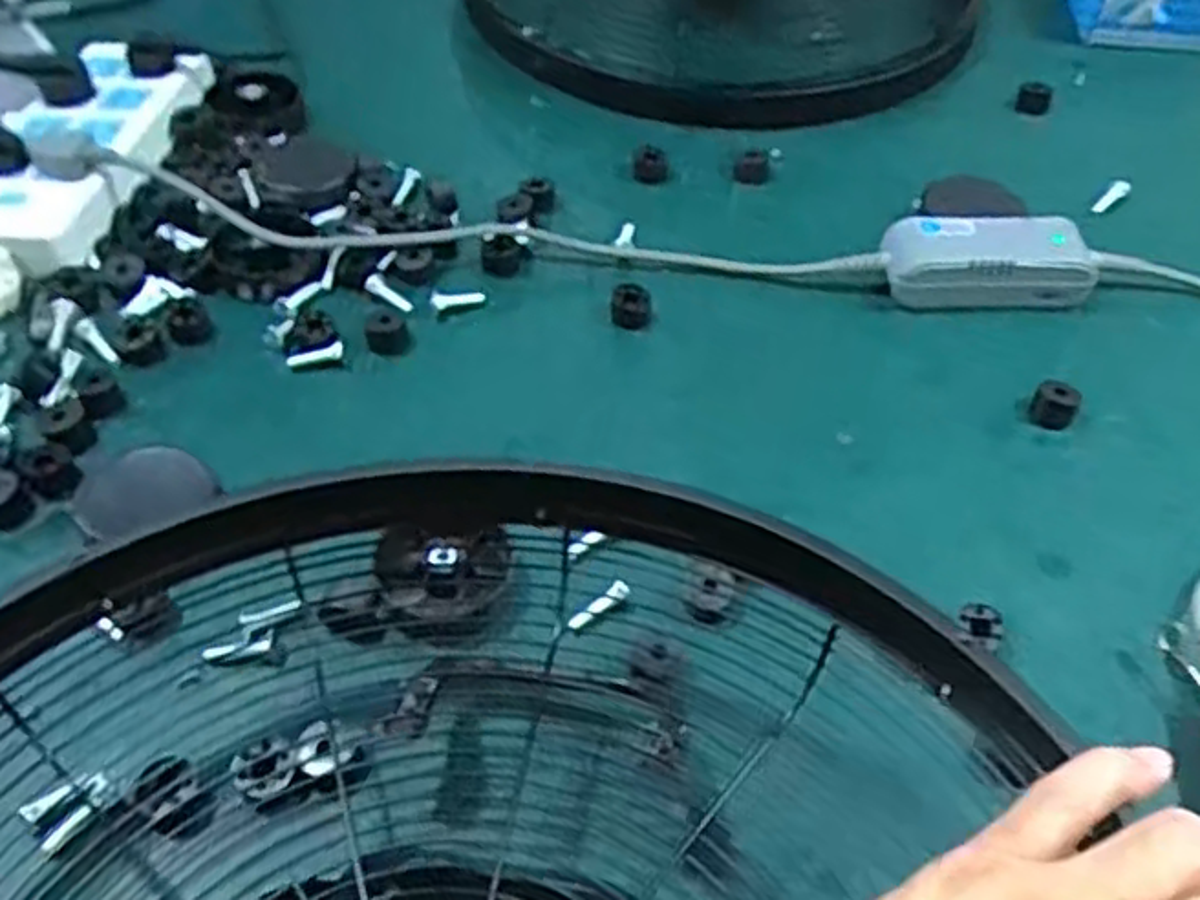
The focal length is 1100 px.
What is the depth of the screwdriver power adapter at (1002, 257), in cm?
68.1
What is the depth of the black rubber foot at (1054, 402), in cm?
62.5
